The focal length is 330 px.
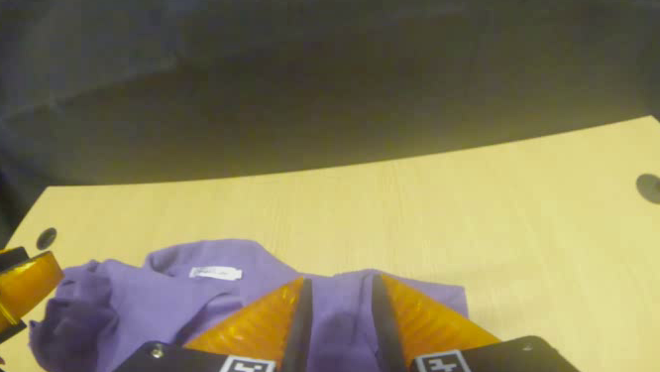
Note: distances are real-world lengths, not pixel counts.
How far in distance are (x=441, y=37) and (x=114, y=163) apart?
543mm

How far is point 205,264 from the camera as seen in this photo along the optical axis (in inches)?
11.70

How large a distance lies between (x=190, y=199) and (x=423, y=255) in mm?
307

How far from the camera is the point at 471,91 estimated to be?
342mm

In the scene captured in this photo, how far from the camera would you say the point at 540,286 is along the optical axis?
22.7cm

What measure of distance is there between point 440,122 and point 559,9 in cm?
22.9

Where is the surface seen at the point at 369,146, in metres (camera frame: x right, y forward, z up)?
(0.052, 0.414, 0.059)

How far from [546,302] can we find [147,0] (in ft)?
1.75

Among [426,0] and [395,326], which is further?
[426,0]

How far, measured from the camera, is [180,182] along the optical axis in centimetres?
44.2

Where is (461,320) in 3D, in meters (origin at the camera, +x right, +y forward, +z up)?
(0.050, 0.108, -0.062)

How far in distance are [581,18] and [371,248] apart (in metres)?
0.40

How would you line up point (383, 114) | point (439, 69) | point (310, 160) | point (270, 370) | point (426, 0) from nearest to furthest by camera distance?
point (270, 370) < point (426, 0) < point (439, 69) < point (383, 114) < point (310, 160)

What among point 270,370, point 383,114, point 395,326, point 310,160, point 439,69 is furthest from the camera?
point 310,160

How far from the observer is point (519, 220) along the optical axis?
0.29 m

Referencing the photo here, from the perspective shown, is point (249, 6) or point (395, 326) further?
point (249, 6)

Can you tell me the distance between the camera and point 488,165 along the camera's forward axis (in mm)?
356

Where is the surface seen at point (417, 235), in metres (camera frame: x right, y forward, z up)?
(0.086, 0.306, -0.058)

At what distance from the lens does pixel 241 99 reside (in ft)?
1.20

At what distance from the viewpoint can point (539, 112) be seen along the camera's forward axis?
358mm

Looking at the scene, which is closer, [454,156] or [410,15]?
[410,15]

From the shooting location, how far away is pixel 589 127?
37.3cm

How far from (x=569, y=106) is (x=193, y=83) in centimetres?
51.4
